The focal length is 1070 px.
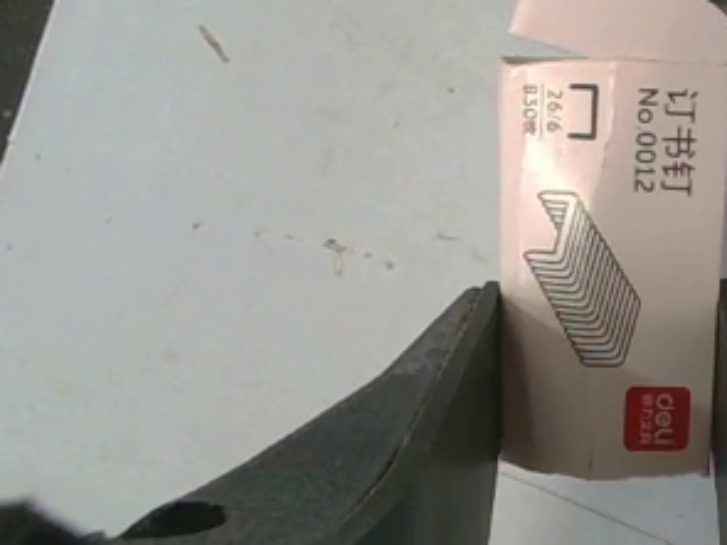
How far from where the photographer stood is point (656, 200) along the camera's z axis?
12.6 centimetres

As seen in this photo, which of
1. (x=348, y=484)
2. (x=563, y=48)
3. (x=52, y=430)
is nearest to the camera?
(x=348, y=484)

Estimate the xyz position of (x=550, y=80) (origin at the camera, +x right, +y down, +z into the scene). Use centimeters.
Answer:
(2.3, -2.3, 12.7)

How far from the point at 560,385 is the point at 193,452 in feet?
0.286

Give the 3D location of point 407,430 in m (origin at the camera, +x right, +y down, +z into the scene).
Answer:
(0.004, 0.014, 0.097)

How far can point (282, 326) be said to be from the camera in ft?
0.629

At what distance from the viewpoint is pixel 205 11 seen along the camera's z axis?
0.178 meters

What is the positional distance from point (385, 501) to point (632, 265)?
5.9 cm

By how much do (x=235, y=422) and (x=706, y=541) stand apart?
87 mm

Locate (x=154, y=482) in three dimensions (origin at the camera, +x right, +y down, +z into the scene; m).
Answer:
(-0.035, 0.037, 0.204)

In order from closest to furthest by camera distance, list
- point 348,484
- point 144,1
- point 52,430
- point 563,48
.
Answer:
point 348,484 → point 563,48 → point 144,1 → point 52,430

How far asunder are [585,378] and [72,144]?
0.099 metres

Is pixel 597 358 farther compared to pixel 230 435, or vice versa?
pixel 230 435

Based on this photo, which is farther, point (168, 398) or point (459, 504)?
point (168, 398)

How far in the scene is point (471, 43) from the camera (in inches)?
6.80

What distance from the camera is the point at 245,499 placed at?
0.085m

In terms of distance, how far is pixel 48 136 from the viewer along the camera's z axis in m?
0.189

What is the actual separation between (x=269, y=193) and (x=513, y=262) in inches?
2.49

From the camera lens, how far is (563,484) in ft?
0.630

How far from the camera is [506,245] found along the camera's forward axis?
0.437ft

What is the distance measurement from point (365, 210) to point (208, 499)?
102 millimetres

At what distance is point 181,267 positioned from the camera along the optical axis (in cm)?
19.2
